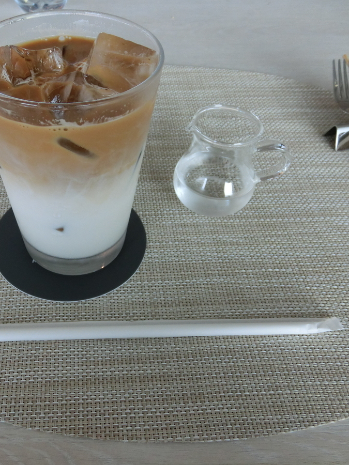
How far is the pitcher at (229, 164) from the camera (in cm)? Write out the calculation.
Opposite edges: (181, 201), (261, 122)
True span ≈ 7.1 cm
Span in the image = √((261 - 181)² + (201 - 122)²) = 112 px
Focal length ≈ 450 px
Distance from the camera = focal length · true span / span in the image = 450 · 7.1 / 112 = 28.5 cm
